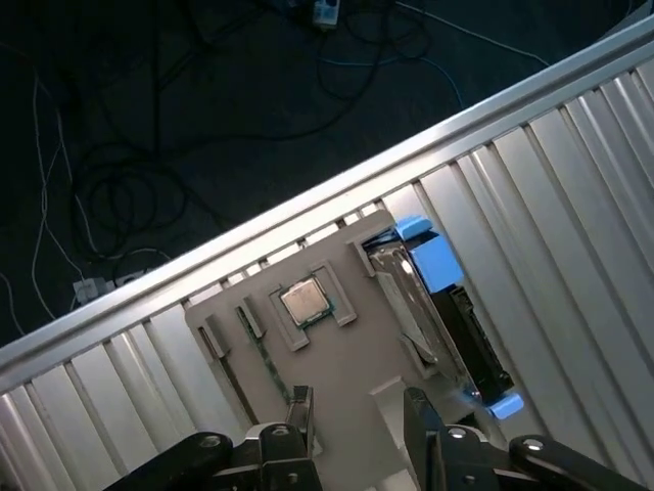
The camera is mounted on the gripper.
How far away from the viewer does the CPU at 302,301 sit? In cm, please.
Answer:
35.1 cm from the camera.
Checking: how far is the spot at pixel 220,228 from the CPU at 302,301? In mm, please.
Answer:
roughly 885 mm
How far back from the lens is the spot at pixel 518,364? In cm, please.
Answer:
37.3 cm.
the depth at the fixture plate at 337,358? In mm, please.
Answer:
Maybe 362 mm.
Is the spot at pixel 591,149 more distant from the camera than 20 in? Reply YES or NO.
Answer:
NO.
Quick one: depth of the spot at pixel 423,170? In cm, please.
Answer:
The camera is 37.6 cm from the spot at pixel 423,170.
